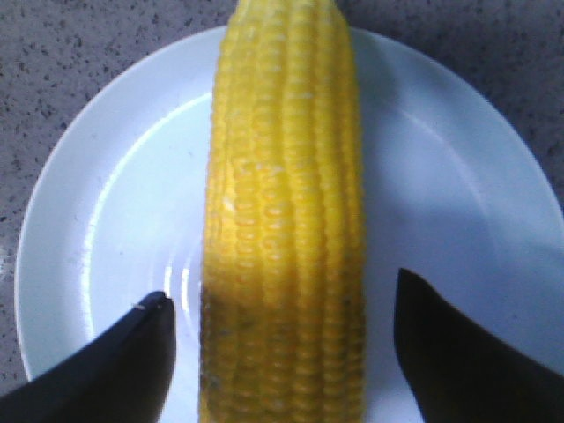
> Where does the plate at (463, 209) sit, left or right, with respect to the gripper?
I'd say right.
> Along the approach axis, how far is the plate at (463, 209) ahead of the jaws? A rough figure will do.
Looks like 0.04 meters.
